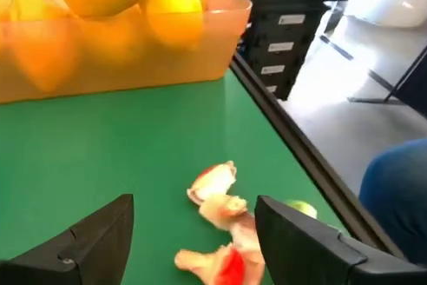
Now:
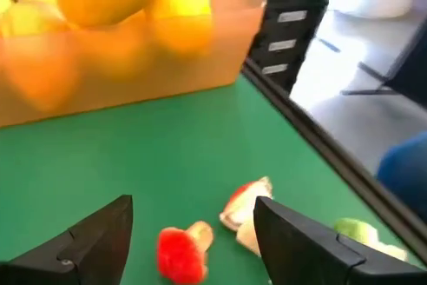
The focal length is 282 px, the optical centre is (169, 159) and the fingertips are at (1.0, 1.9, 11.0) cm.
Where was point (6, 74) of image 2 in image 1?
[12, 54]
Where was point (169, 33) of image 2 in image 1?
[161, 27]
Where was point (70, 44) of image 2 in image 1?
[70, 32]
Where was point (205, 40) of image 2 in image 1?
[195, 36]
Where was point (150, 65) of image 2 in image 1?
[145, 56]
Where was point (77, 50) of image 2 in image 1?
[77, 38]
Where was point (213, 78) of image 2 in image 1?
[202, 72]
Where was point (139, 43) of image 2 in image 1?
[133, 35]
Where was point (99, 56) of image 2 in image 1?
[96, 44]
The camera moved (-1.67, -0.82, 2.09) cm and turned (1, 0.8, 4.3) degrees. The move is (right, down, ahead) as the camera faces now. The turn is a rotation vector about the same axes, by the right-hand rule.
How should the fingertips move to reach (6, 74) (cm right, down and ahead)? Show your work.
Same point in image 1: (12, 54)
Lens distortion: small
With the camera's turn undone = (12, 54) rotated by (-1, -0.8, -4.3) degrees = (0, 71)
Parallax in x = 0 - 6 = -6 px, too small to triangulate
Depth by eye: about 18.3 cm
Right of the camera = (x - centre x) * depth / focal length = (6 - 169) * 18.3 / 282 = -10.6 cm
Down from the camera = (y - centre y) * depth / focal length = (74 - 159) * 18.3 / 282 = -5.5 cm
Offset = (right, down, depth) - fingertips = (-10.6, -5.5, 18.3) - (1.0, 1.9, 11.0) = (-11.6, -7.4, 7.3) cm
Would the fingertips close on that exact spot? no
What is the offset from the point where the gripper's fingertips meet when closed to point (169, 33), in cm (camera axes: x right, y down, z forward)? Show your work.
Same point in image 1: (161, 27)
Lens distortion: small
With the camera's turn undone = (161, 27) rotated by (-1, -0.8, -4.3) degrees = (148, 34)
Parallax in x = 148 - 169 = -21 px
Pixels from centre = 148 - 169 = -21 px
Depth = (focal length * move right - pixels from centre * move ahead) / parallax = (282 * (-1.67) - (-21) * 2.09) / (-21) = (-470.94 - (-43.89)) / (-21) = -427.05 / (-21) = 20.3 cm
Right of the camera = (x - centre x) * depth / focal length = (169 - 169) * 20.3 / 282 = 0.0 cm
Down from the camera = (y - centre y) * depth / focal length = (33 - 159) * 20.3 / 282 = -9.1 cm
Offset = (right, down, depth) - fingertips = (0.0, -9.1, 20.3) - (1.0, 1.9, 11.0) = (-1.0, -11.0, 9.3) cm
Would the fingertips close on that exact spot? no
